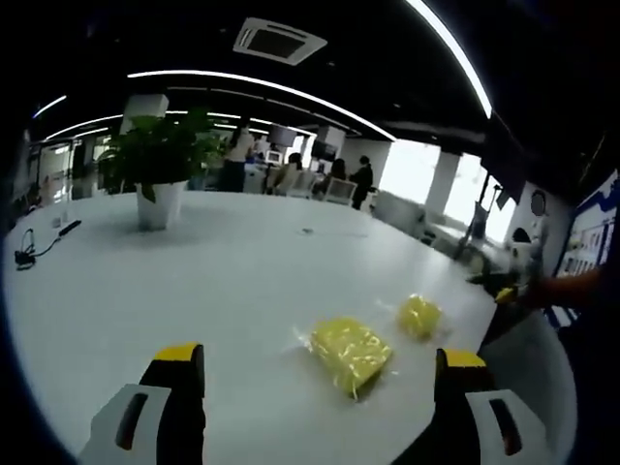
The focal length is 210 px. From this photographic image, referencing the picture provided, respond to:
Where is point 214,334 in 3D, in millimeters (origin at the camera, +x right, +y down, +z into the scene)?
(-136, 104, 223)

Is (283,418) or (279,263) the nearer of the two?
(283,418)

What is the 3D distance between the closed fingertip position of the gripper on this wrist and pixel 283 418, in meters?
0.120

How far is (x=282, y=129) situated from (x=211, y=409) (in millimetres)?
3710

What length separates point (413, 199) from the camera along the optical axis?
16.515ft

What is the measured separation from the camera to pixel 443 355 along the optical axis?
8.3cm

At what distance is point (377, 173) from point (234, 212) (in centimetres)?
596.2

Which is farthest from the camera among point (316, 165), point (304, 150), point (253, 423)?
point (304, 150)

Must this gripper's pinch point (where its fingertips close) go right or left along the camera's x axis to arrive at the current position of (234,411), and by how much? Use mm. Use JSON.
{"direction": "left", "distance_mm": 81}

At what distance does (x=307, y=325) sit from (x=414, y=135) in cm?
602.8

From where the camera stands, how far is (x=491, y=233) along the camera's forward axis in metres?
3.197

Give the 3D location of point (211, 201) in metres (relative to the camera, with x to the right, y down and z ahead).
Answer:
(-0.453, -0.212, 0.749)

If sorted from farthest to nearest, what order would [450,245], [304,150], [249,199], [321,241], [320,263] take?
[304,150] → [450,245] → [249,199] → [321,241] → [320,263]

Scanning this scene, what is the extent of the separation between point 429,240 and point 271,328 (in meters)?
2.503

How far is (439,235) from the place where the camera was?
217.3 cm

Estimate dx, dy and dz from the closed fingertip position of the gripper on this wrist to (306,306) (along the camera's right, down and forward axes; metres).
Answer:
(-0.021, 0.038, 0.207)

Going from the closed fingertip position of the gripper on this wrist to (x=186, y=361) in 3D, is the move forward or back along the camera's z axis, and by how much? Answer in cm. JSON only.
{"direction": "back", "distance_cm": 5.4}

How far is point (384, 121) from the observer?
4.374 m

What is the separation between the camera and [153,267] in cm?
28.7

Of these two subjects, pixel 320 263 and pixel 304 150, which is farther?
pixel 304 150

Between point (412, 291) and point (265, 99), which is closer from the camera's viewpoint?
point (412, 291)

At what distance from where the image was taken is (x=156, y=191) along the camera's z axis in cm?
36.5

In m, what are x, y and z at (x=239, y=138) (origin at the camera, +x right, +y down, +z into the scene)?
(-1.071, -1.520, 2.255)

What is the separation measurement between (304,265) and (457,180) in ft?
17.315

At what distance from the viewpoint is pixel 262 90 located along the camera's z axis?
3.644 m

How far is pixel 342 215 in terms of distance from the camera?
3.585 ft

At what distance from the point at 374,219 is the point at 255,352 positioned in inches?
45.67
